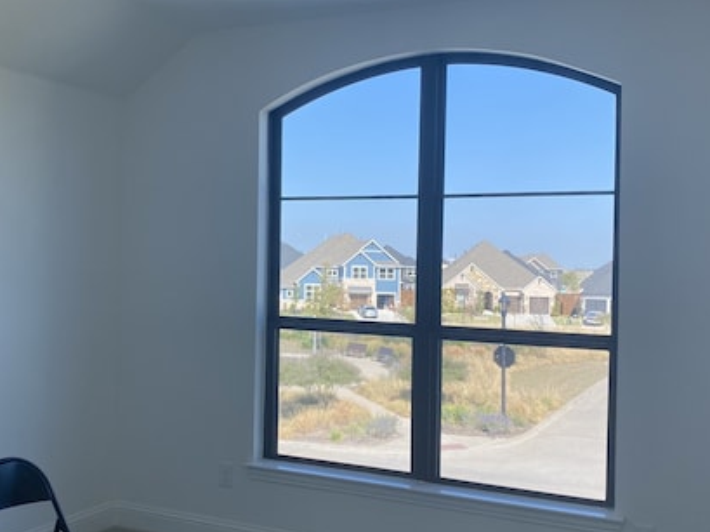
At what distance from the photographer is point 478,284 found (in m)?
3.89

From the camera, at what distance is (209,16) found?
402 cm

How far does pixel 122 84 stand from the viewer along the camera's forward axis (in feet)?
14.3

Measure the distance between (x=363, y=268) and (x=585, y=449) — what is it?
1.33m

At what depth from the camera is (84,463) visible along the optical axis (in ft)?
14.2

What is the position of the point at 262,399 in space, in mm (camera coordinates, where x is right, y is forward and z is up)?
(-477, 4256, -687)

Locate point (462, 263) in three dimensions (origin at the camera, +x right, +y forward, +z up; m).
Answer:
(0.51, 3.92, 0.01)

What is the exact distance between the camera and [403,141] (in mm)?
4039

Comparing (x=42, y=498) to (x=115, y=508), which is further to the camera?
(x=115, y=508)

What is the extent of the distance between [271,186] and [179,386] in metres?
1.17

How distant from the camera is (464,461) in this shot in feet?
12.8

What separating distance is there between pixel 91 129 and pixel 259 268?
117 cm

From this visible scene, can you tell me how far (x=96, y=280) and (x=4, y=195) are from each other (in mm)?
733

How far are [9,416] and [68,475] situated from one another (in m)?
0.53

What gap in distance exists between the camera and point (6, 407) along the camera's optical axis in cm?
386

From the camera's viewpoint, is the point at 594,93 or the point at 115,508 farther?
the point at 115,508

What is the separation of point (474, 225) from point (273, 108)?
1.21 metres

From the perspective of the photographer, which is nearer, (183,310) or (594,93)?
(594,93)

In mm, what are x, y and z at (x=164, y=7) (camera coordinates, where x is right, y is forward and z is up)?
(-912, 3893, 1230)

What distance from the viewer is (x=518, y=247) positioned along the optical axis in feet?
12.5

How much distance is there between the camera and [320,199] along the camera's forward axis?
4.22 meters
